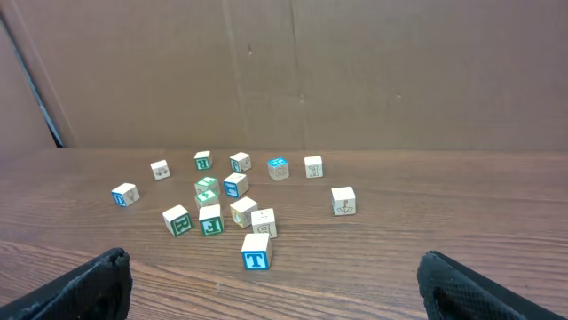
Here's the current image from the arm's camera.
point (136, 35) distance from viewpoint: 66.3 cm.
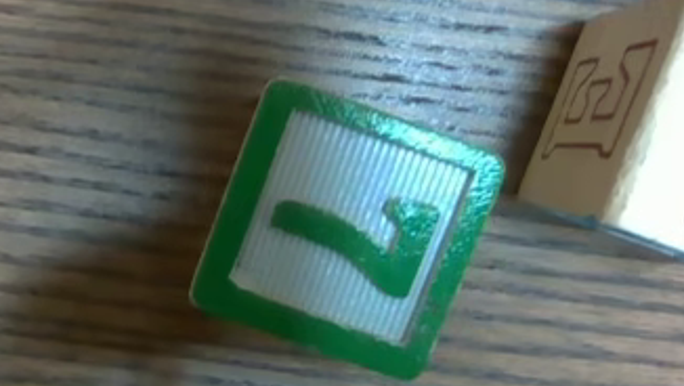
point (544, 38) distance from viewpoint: 11.4 cm.
